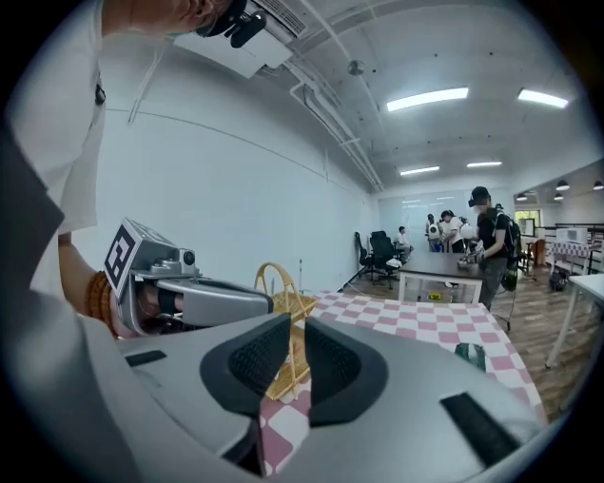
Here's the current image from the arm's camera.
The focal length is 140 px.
Q: How much distance separates the camera from the spot at pixel (405, 232)? Use m.
A: The z-distance from the camera to the spot at pixel (405, 232) is 4.1 metres.
Q: Estimate the real-world distance between the spot at pixel (379, 161) and the spot at pixel (370, 124). Use m.
A: The distance of the spot at pixel (379, 161) from the spot at pixel (370, 124) is about 1.6 metres.
Q: Find the distance between the spot at pixel (248, 254) and the camera. Use m.
A: Looking through the camera, the spot at pixel (248, 254) is about 1.2 metres away.
Q: Which of the spot at pixel (379, 161) or the spot at pixel (370, 124) is the shorter distance from the camera?
A: Looking at the spot at pixel (379, 161) and the spot at pixel (370, 124), the camera sits closer to the spot at pixel (370, 124).
Q: Is it the spot at pixel (383, 276) or the spot at pixel (276, 211) that's closer to the camera?
A: When the spot at pixel (383, 276) and the spot at pixel (276, 211) are compared by distance to the camera, the closer is the spot at pixel (276, 211).
Q: What's the depth of the spot at pixel (374, 126) in this frame? Use m.
A: The depth of the spot at pixel (374, 126) is 2.6 metres.
